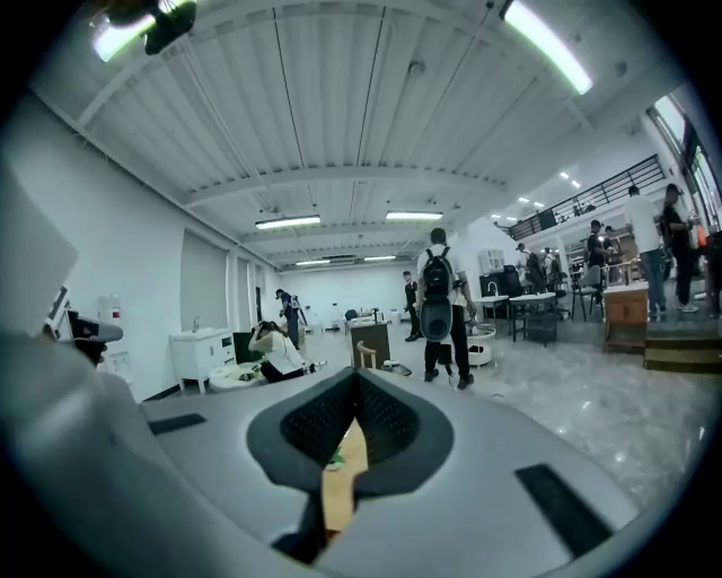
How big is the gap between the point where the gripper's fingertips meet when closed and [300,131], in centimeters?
223.3

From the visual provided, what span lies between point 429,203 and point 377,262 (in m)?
2.176

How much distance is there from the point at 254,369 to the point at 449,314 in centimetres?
251.4

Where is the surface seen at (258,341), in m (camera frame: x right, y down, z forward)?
(-1.144, 0.659, 1.712)

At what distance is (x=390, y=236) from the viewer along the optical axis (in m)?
4.524

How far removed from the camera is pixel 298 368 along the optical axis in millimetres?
1831

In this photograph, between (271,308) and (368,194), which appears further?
(271,308)

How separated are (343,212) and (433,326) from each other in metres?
2.777

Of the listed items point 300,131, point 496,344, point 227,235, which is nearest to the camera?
point 300,131

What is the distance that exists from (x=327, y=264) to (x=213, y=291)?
292.3cm

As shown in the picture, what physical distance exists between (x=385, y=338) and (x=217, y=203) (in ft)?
11.231

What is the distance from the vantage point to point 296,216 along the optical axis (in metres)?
3.202

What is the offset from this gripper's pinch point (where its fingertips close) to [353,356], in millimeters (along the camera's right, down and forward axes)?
(-70, 849, 1906)

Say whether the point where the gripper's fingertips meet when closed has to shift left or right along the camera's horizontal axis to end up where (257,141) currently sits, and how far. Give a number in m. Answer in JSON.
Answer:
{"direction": "left", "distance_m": 1.137}

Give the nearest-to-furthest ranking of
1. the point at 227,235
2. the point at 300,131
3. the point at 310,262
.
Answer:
the point at 300,131 < the point at 227,235 < the point at 310,262

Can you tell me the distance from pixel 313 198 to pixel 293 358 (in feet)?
8.272

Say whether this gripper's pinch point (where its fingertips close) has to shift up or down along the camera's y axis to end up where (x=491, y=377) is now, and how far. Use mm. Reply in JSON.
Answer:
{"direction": "down", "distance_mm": 1045}

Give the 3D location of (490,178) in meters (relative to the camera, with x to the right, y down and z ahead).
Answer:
(2.309, -1.853, 2.292)

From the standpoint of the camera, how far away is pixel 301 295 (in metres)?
4.713

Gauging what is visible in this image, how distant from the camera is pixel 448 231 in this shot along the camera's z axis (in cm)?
429.8

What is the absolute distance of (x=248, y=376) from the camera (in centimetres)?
168.6

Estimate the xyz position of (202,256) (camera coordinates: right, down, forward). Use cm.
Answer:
(-298.9, -50.7, 253.1)

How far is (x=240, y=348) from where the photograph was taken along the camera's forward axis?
8.774ft

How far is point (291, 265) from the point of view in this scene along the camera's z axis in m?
4.748

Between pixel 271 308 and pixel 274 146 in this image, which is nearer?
pixel 274 146

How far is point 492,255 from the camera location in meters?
4.045
